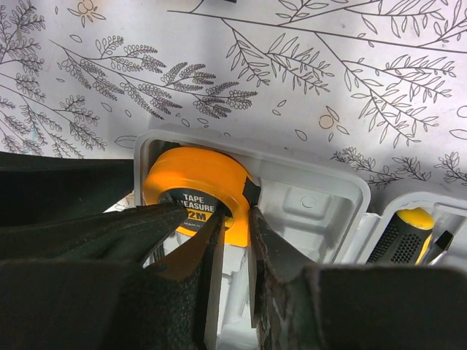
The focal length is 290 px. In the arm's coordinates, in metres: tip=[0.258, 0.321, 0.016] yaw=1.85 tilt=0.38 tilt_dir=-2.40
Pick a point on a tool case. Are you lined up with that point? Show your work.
Tool case: pixel (315, 202)
Spot straight below the gripper: (234, 213)
Gap right in the image ≈ 0.042 m
Gap up in the image ≈ -0.001 m
Image right, in the arm's axes = (cos(yaw), sin(yaw)) = (cos(1.85), sin(1.85)) = (-0.276, 0.961)
Image up, in the arm's axes = (-sin(yaw), cos(yaw)) = (-0.961, -0.276)
Move = gap right × image right + gap up × image up = 0.042 × (-0.276, 0.961) + (-0.001) × (-0.961, -0.276) = (-0.011, 0.041) m
Target = tip + move = (0.258, 0.321) + (-0.011, 0.041) = (0.247, 0.362) m
Length of the move = √((-0.011)² + 0.041²) = 0.042 m
Lined up (within 0.02 m)? 0.042 ≥ 0.02, so no
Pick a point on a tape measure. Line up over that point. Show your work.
Tape measure: pixel (205, 180)
Spot straight below the gripper: (234, 213)
Gap right in the image ≈ -0.012 m
Gap up in the image ≈ 0.023 m
Image right, in the arm's axes = (cos(yaw), sin(yaw)) = (cos(1.85), sin(1.85)) = (-0.276, 0.961)
Image up, in the arm's axes = (-sin(yaw), cos(yaw)) = (-0.961, -0.276)
Move = gap right × image right + gap up × image up = -0.012 × (-0.276, 0.961) + 0.023 × (-0.961, -0.276) = (-0.019, -0.018) m
Target = tip + move = (0.258, 0.321) + (-0.019, -0.018) = (0.239, 0.303) m
Length of the move = √((-0.019)² + (-0.018)²) = 0.026 m
Lined up before the move (within 0.02 m)? 0.026 ≥ 0.02, so no
